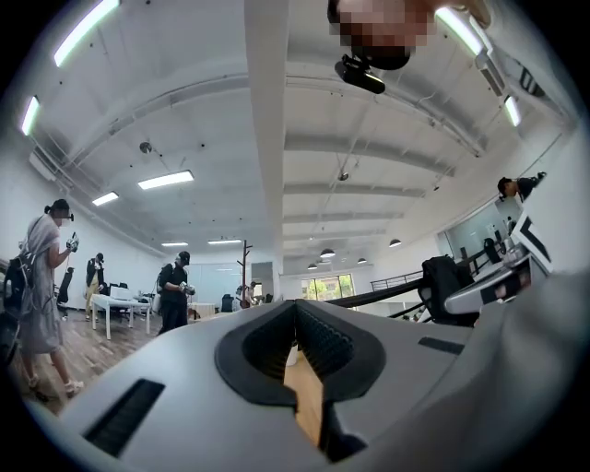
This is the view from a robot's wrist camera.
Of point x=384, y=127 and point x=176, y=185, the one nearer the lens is point x=384, y=127.
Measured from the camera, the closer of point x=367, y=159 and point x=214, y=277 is point x=367, y=159.
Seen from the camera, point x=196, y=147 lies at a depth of 2.2 metres.
